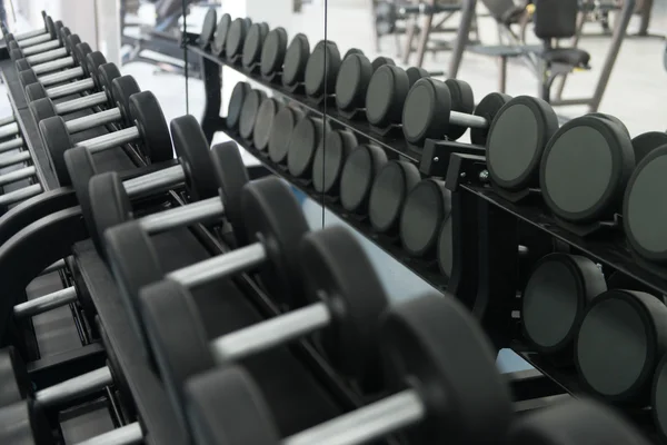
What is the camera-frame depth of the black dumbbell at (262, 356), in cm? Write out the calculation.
Edges: (163, 373), (387, 298)
Real span across the view ≈ 21.0 cm
Span in pixels = √((387 − 163)² + (373 − 298)²) = 236 px
Focal length ≈ 640 px
Depth = focal length × real span ÷ span in pixels = 640 × 21.0 ÷ 236 = 56.9 cm
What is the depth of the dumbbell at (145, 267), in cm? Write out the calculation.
Edges: (122, 298), (308, 227)
Real span across the view ≈ 21.1 cm
Span in pixels = √((308 − 122)² + (298 − 227)²) = 199 px
Depth = focal length × real span ÷ span in pixels = 640 × 21.1 ÷ 199 = 67.9 cm
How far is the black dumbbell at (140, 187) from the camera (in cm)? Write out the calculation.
Edges: (81, 208), (214, 163)
Real span across the view ≈ 18.0 cm
Span in pixels = √((214 − 81)² + (208 − 163)²) = 140 px
Depth = focal length × real span ÷ span in pixels = 640 × 18.0 ÷ 140 = 82.3 cm
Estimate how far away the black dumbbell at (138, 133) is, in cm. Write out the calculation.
Edges: (49, 159), (167, 125)
Real span across the view ≈ 21.9 cm
Span in pixels = √((167 − 49)² + (159 − 125)²) = 123 px
Depth = focal length × real span ÷ span in pixels = 640 × 21.9 ÷ 123 = 114.0 cm
